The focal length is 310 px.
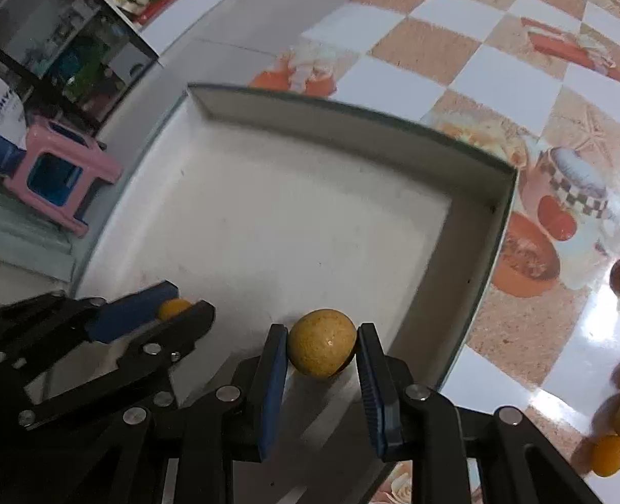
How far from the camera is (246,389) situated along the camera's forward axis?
84 mm

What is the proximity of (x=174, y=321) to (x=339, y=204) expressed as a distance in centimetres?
10.1

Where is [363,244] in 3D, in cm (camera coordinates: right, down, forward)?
(2.7, -0.4, 15.3)

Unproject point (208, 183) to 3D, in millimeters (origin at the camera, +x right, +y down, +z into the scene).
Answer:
(-66, -44, 194)

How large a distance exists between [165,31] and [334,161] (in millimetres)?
1618

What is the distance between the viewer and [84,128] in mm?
1183

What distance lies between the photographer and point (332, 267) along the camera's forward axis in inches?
6.10

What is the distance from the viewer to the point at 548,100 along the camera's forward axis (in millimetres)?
143

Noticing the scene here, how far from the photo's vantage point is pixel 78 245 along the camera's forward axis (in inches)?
44.32

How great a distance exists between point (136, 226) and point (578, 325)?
0.275 meters

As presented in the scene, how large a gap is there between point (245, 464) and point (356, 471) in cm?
5.9

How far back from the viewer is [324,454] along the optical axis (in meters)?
0.129

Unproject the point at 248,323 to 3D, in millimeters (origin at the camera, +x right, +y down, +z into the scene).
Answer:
(-32, 37, 159)

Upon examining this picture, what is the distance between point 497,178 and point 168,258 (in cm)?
19.3

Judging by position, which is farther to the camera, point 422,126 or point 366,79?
point 366,79

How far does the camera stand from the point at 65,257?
1088 millimetres

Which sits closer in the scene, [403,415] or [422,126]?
[403,415]

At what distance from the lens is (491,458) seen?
0.185ft

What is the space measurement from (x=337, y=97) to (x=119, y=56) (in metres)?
1.580

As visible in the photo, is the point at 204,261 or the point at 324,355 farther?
the point at 204,261

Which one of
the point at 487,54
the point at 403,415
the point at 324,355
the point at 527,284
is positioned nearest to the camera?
the point at 403,415

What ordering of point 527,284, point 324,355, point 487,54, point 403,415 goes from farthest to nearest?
point 487,54 > point 527,284 > point 324,355 > point 403,415

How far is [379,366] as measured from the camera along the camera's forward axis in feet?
0.297
